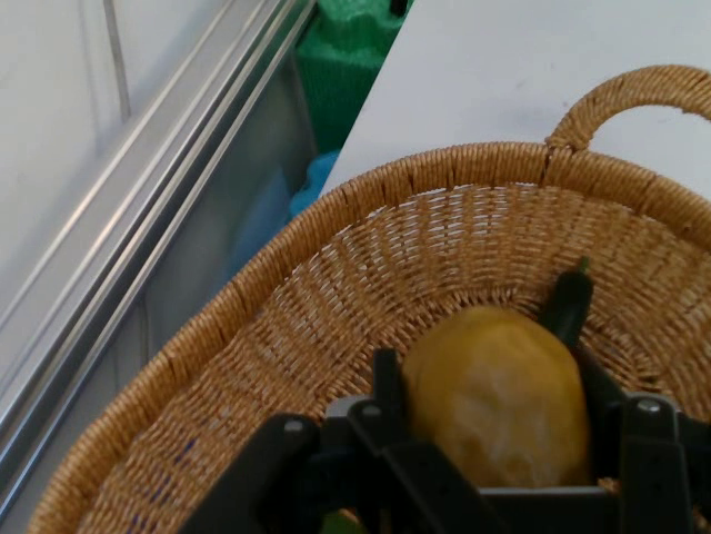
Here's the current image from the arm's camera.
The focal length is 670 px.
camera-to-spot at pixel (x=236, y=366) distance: 0.33 m
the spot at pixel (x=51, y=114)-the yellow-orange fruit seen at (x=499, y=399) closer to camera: the yellow-orange fruit seen at (x=499, y=399)
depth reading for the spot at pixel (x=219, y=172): 0.66 m
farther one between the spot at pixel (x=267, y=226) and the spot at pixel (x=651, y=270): the spot at pixel (x=267, y=226)
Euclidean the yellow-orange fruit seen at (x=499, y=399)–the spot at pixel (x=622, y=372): 0.22 m
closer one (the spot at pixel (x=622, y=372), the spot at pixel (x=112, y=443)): the spot at pixel (x=112, y=443)
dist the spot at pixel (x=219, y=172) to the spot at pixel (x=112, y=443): 0.40 m
